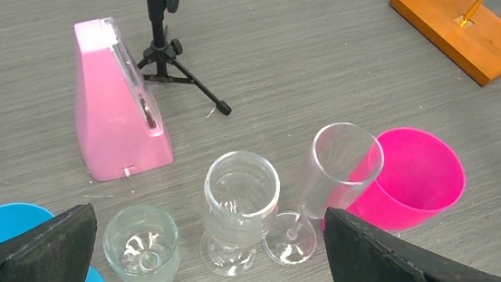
Query: To measure how far the short tumbler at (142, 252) is from the gripper, holding the tape's zero end at the short tumbler, which way would the tape run as seen from the camera, right or left?
Result: Right
Query: If x-coordinates increased from the right edge toward the left edge, would the pink cup have a higher x-coordinate than the short tumbler?
Result: No
Query: If a hook dragged the pink cup horizontally until it reached the nearer side edge of the picture, would it move right or left?
Result: Right
